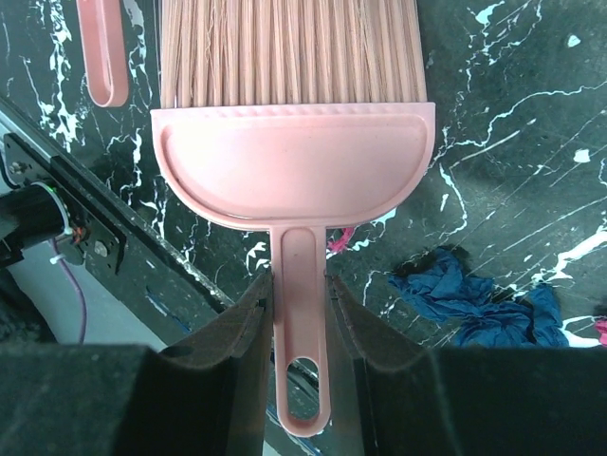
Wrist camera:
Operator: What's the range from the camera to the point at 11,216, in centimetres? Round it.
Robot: About 36 centimetres.
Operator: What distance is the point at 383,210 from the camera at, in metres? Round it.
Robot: I'd say 0.15 metres.
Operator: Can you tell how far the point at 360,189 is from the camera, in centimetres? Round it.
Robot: About 15 centimetres from the camera.
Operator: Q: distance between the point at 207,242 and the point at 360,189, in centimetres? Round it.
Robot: My estimate is 21 centimetres.
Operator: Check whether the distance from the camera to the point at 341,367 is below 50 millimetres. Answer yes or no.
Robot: No
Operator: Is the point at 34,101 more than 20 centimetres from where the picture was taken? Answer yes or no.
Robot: Yes
